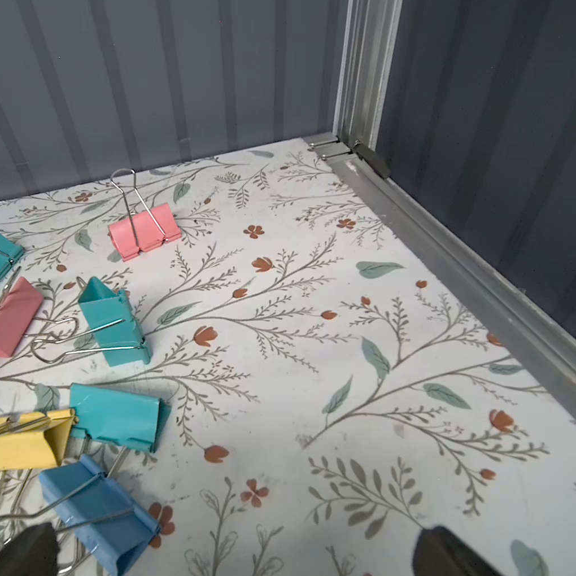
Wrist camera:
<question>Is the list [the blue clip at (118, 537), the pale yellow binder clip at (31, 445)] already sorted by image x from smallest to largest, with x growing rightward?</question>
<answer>No.</answer>
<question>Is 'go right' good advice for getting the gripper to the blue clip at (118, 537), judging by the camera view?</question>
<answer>No.</answer>
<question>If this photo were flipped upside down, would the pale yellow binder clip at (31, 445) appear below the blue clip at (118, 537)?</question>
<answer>Yes.</answer>
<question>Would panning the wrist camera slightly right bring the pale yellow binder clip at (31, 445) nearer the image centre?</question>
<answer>No.</answer>
